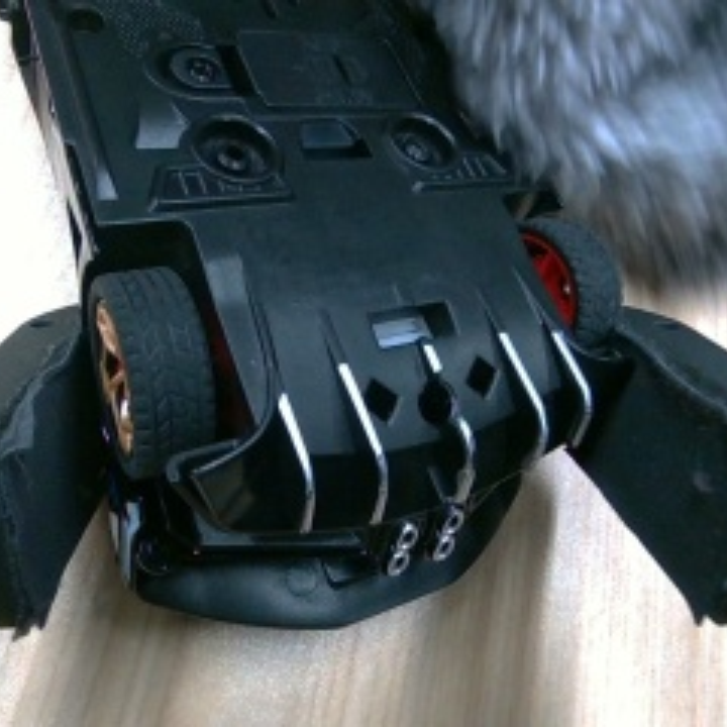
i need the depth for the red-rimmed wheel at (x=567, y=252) The camera is 81 mm from the red-rimmed wheel at (x=567, y=252).
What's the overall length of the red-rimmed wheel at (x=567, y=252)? Somewhere around 16 mm.
